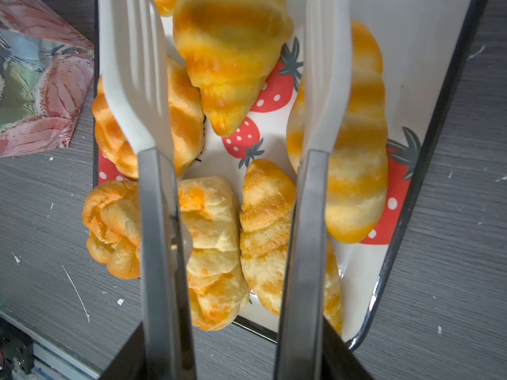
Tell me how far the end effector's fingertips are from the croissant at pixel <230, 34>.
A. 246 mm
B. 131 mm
B
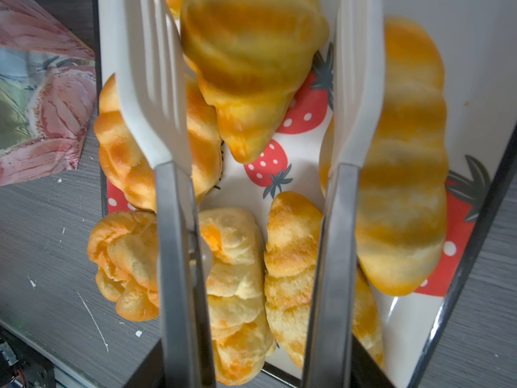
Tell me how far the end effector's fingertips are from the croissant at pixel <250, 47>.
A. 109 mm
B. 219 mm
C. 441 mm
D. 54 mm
A
